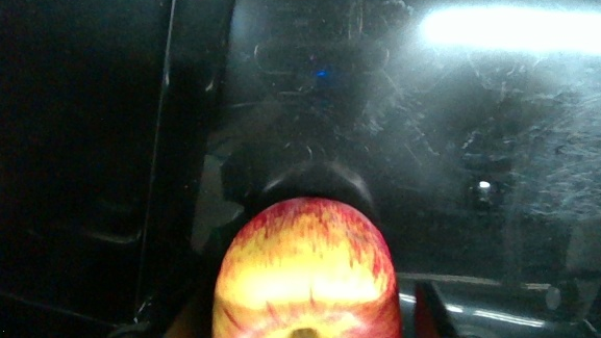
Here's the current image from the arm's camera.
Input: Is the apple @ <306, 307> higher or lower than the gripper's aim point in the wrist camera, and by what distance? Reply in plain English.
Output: Nudge it 0.7 inches up.
